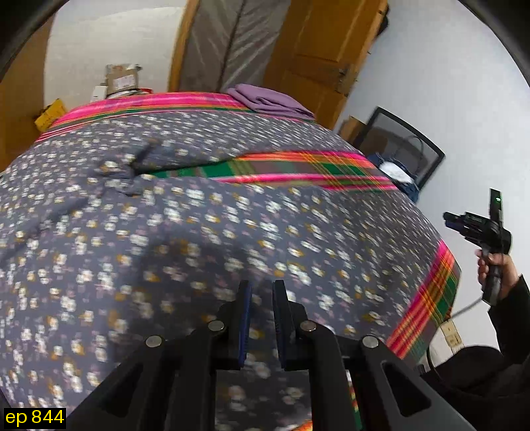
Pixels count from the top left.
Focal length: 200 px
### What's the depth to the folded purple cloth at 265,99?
~0.461 m

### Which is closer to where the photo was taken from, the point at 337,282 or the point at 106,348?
The point at 106,348

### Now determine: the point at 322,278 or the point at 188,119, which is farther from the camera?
The point at 188,119

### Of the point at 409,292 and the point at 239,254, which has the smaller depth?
The point at 239,254

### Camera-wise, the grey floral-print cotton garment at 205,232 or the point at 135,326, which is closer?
The point at 135,326

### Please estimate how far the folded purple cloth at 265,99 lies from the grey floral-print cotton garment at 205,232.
~0.477 m

